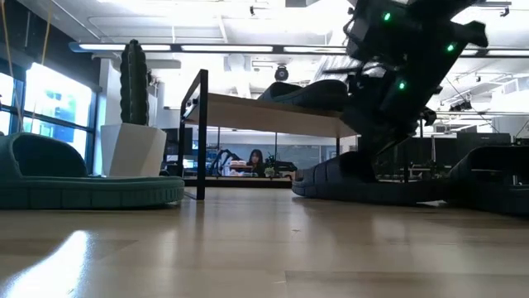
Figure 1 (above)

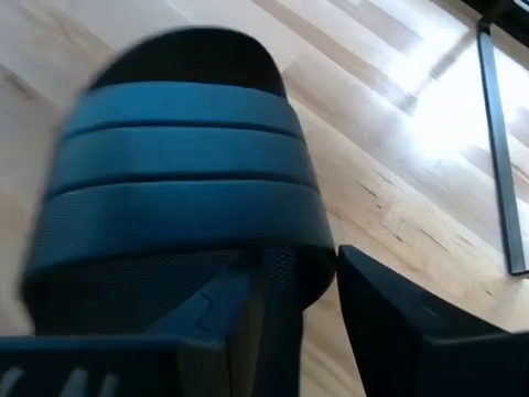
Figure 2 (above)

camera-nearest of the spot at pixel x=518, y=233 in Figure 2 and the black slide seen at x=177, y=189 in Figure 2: The black slide seen at x=177, y=189 in Figure 2.
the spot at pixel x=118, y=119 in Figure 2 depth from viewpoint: 11.2 centimetres.
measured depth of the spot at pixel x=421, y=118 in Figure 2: 22.7 centimetres.
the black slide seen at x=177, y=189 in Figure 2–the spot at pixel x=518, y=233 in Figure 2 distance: 20.6 centimetres.
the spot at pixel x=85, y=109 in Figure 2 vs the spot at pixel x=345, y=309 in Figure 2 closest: The spot at pixel x=345, y=309 in Figure 2.
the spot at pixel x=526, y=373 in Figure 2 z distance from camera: 3.7 centimetres.
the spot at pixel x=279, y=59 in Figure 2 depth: 21.9 centimetres.
